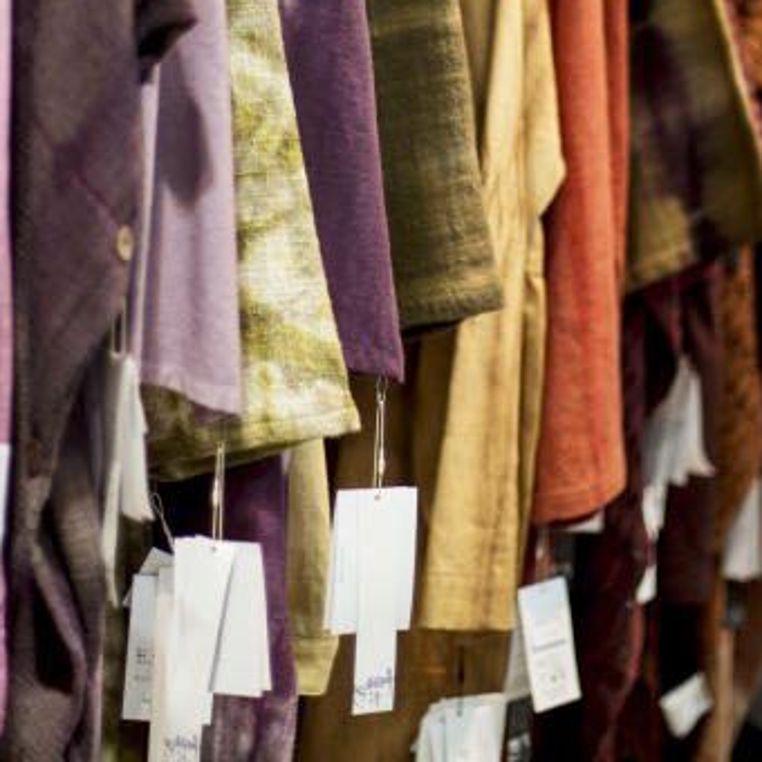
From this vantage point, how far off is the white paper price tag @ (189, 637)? Its depth is about 195.2 centimeters.
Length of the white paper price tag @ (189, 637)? around 12.0 centimeters
